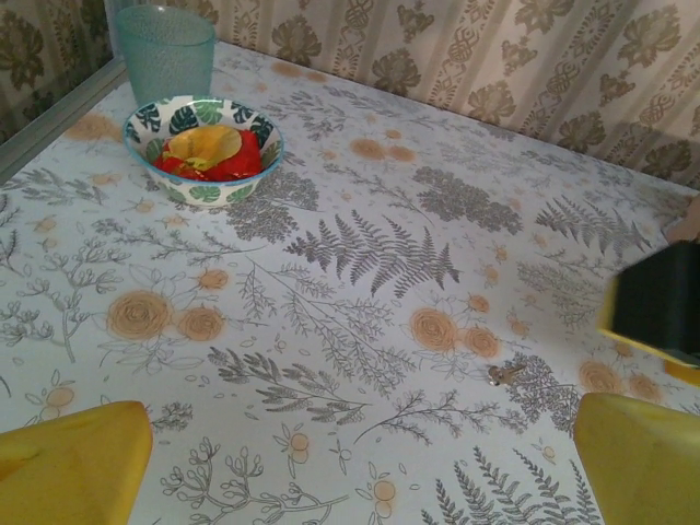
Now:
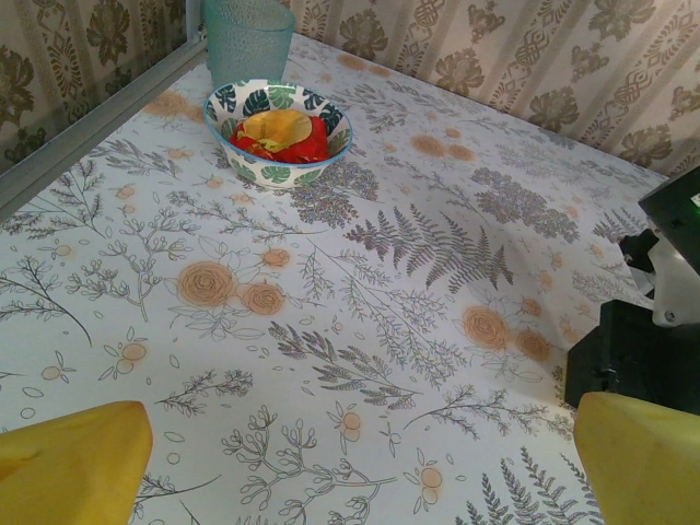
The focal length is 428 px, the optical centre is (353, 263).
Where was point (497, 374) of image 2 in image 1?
[446, 376]
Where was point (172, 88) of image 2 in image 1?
[95, 109]
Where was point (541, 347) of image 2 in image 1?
[490, 342]
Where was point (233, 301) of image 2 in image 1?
[169, 330]
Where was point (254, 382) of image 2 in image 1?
[194, 413]
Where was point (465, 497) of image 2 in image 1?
[419, 505]
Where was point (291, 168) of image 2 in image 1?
[220, 187]
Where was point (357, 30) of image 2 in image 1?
[289, 36]
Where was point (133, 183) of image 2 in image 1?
[55, 214]
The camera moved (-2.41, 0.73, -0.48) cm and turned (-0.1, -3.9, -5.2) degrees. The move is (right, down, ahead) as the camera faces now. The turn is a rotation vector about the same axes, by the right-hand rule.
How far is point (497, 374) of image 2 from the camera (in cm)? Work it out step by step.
In image 1: (446, 376)
Lens distortion: small
Corrected for the turn = (446, 376) rotated by (0.1, 3.9, 5.2) degrees = (466, 386)
Disparity in x = 466 − 497 = -31 px
Pixels from centre = 466 − 353 = 113 px
Depth = (focal length × move right − pixels from centre × move ahead) / disparity = (428 × (-2.41) − 113 × (-0.48)) / (-31) = (-1031.48 − (-54.24)) / (-31) = -977.24 / (-31) = 31.5 cm
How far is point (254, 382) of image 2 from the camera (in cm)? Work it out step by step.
In image 1: (194, 413)
Lens distortion: small
Corrected for the turn = (194, 413) rotated by (0.1, 3.9, 5.2) degrees = (214, 395)
Disparity in x = 214 − 254 = -40 px
Pixels from centre = 214 − 353 = -139 px
Depth = (focal length × move right − pixels from centre × move ahead) / disparity = (428 × (-2.41) − (-139) × (-0.48)) / (-40) = (-1031.48 − 66.72) / (-40) = -1098.2 / (-40) = 27.5 cm
